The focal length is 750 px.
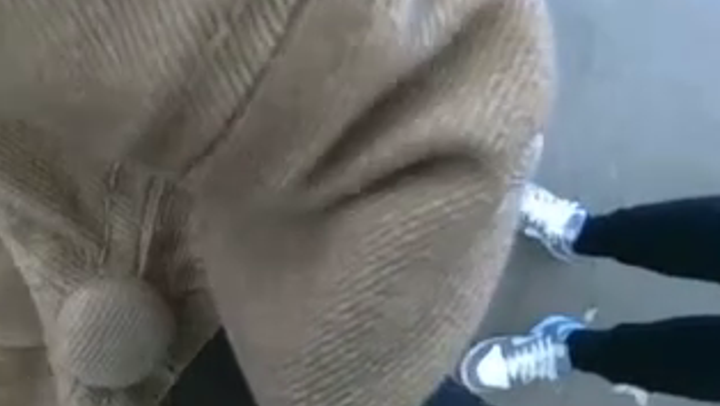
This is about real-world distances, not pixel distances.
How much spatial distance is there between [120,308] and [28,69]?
4.0cm

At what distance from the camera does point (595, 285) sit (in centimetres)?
162.2

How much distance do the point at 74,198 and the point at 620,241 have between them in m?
1.403

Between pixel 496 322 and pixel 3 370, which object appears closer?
pixel 3 370

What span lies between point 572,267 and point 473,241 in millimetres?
1579

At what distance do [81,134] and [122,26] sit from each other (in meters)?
0.015

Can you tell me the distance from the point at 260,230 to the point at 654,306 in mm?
1734

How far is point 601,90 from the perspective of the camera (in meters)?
1.616

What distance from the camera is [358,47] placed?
0.070m

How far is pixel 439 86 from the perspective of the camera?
0.073 m

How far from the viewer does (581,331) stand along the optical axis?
152.6 centimetres

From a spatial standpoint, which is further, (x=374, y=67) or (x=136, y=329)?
(x=136, y=329)

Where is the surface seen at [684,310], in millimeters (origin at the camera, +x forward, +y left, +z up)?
(1717, -671, -229)

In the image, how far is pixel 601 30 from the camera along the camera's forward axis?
161.6 centimetres

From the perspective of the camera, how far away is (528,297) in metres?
1.551

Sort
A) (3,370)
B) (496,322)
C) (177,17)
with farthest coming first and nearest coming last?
(496,322) → (3,370) → (177,17)

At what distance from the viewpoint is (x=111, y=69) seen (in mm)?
71

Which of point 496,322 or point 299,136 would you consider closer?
point 299,136

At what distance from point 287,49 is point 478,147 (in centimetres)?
2.0

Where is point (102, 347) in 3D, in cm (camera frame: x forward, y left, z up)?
(9.9, 3.6, -2.0)

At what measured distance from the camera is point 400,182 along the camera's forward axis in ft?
0.243

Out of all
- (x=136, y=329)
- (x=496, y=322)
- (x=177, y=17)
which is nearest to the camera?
(x=177, y=17)

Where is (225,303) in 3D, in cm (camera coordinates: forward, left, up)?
(8.2, 1.5, -1.1)
